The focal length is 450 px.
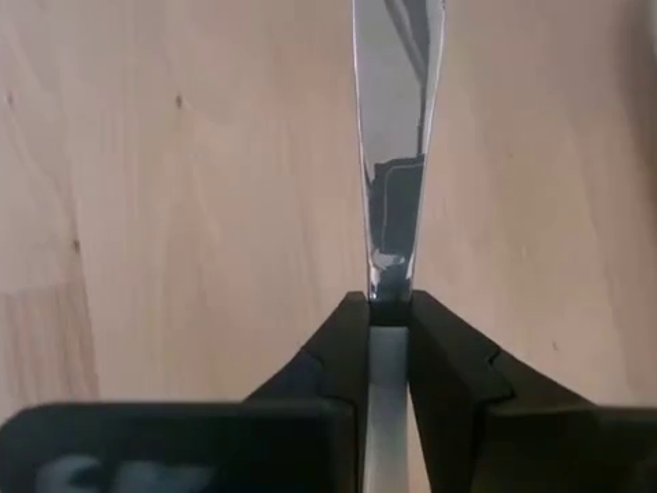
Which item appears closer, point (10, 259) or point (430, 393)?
point (430, 393)

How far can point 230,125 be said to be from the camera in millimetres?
187

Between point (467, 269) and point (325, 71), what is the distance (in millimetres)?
105

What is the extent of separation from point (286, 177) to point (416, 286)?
0.071m

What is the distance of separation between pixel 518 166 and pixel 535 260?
0.043 metres

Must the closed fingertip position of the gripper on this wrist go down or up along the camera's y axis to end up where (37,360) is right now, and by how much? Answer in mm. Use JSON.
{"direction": "down", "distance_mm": 25}

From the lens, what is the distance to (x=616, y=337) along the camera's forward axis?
191 mm

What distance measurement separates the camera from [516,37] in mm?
206

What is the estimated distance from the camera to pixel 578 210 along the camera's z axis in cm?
19.9

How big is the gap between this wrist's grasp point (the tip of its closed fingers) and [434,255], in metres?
0.087

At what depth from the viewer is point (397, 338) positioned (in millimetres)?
98

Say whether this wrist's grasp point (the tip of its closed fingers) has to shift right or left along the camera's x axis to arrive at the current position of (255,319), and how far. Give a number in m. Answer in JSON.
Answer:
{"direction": "left", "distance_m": 0.042}

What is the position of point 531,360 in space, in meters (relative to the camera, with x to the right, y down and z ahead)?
(0.086, 0.048, 0.186)

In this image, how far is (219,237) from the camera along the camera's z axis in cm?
18.2

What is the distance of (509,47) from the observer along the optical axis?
20.5 cm

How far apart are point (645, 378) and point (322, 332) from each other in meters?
0.180

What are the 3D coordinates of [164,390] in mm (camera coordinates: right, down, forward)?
(-63, 56, 173)

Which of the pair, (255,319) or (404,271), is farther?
(255,319)

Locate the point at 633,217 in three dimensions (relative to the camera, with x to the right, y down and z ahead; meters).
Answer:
(0.141, -0.014, 0.201)

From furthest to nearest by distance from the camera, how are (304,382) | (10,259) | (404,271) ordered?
(10,259), (404,271), (304,382)

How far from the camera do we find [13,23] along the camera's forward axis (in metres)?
0.181

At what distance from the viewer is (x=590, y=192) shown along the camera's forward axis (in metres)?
0.201

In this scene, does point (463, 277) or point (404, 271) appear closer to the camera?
point (404, 271)

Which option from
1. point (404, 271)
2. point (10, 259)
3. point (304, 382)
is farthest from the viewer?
point (10, 259)

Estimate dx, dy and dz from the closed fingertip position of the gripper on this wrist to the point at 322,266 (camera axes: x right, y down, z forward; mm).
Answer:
(-15, -10, 75)

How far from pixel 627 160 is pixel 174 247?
0.208m

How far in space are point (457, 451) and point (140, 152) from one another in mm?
165
